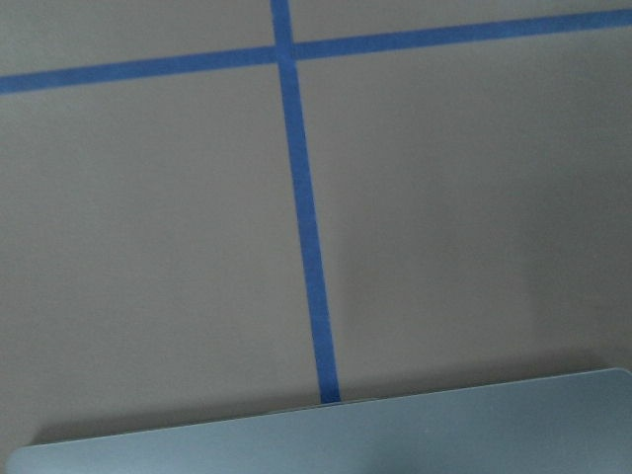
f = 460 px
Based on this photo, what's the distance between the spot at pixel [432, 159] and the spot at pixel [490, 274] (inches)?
2.7 in

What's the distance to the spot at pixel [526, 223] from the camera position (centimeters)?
24.1 cm

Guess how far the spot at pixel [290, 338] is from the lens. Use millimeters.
235 mm

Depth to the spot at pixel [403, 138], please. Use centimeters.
24.5 cm

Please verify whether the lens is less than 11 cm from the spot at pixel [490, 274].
No

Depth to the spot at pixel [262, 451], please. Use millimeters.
221 mm

